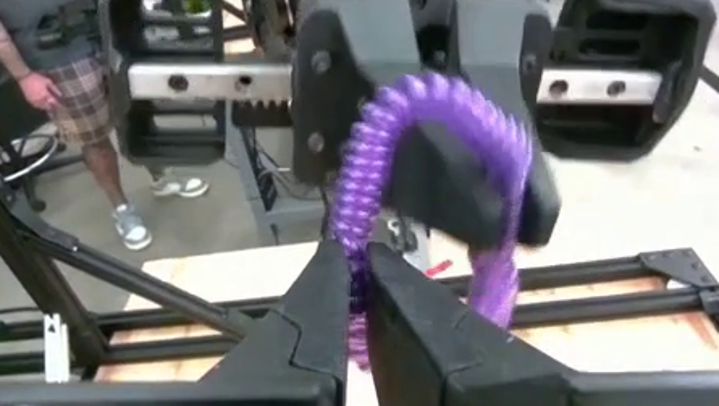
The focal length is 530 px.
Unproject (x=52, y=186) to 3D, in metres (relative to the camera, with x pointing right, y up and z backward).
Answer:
(-1.669, 0.086, -2.704)

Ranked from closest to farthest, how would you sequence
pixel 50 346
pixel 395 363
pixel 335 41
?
pixel 395 363, pixel 335 41, pixel 50 346

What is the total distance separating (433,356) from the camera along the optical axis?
64 mm

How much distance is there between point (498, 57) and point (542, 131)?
6.3cm

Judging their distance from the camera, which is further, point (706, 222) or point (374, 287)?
point (706, 222)

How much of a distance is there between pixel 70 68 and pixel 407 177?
1.70 metres

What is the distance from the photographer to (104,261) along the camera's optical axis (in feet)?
1.84

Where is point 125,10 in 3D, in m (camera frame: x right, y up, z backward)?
(-0.070, 0.057, -0.148)

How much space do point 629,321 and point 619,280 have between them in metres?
0.05

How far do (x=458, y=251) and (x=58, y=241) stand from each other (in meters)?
0.49

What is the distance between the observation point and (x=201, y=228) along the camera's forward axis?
2.21m

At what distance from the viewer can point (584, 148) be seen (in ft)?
0.59

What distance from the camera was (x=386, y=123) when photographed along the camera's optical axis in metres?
0.10

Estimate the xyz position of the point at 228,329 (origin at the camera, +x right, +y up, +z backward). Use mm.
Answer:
(-156, -149, -618)

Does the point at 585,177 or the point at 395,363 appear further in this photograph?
the point at 585,177

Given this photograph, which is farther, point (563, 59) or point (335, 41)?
point (563, 59)

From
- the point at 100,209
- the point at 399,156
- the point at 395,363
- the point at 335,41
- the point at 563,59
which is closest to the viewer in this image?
the point at 395,363

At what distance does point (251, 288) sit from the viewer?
2.413 feet

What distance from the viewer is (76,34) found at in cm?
145.4

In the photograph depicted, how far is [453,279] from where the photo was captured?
0.67m

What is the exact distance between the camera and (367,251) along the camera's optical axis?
0.10 meters

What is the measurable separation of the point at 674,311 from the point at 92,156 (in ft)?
6.07

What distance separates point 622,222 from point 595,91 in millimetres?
1938
